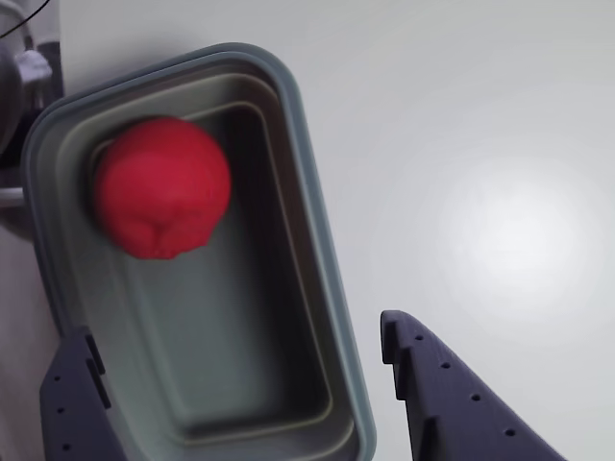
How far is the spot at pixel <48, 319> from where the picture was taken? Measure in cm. Around 123.1 centimetres
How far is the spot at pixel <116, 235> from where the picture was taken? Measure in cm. Around 18.5 centimetres
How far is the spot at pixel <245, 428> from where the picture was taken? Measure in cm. Around 24.0 centimetres
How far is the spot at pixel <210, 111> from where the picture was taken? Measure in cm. Around 21.0 centimetres
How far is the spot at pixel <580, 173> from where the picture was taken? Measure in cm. Around 25.8 centimetres
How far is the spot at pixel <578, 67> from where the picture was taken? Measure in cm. Around 25.6 centimetres
